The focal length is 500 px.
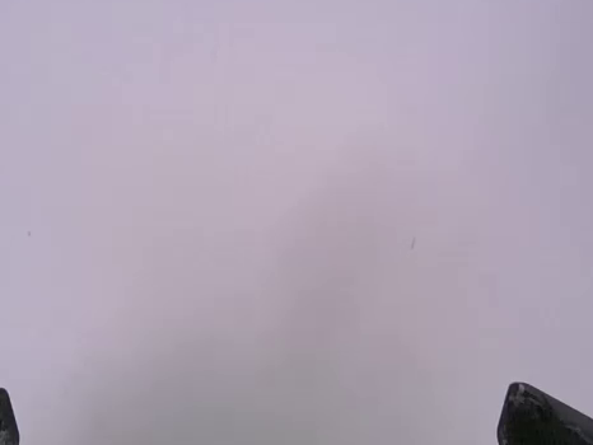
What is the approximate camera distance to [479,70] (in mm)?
263

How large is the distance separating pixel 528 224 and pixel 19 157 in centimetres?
22.9

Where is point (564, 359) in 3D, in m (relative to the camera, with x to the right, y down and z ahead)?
(0.118, 0.061, 0.228)

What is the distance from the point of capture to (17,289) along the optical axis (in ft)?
0.596

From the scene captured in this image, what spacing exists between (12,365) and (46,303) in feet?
0.083

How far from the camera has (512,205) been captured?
244 mm

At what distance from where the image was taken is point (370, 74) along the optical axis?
24.7cm

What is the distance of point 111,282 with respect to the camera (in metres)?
0.191

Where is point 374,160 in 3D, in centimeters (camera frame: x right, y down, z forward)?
(3.5, -2.8, 23.4)

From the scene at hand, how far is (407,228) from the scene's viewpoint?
0.228 metres

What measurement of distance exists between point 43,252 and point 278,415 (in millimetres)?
111

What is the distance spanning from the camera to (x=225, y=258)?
20.4 centimetres

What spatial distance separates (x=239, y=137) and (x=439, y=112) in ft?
0.328

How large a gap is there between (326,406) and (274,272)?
0.057 metres

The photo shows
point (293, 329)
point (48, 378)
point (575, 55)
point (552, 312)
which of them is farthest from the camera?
point (575, 55)

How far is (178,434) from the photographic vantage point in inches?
7.15

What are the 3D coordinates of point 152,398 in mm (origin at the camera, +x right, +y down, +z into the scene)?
(-54, 66, 183)

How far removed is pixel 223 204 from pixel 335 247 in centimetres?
5.1

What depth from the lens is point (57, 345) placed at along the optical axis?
0.590 ft

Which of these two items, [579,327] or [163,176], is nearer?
[163,176]

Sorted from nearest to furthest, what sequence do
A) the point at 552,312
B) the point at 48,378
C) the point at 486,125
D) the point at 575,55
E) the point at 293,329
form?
1. the point at 48,378
2. the point at 293,329
3. the point at 552,312
4. the point at 486,125
5. the point at 575,55

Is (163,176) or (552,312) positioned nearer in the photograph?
(163,176)

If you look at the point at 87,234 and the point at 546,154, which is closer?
the point at 87,234
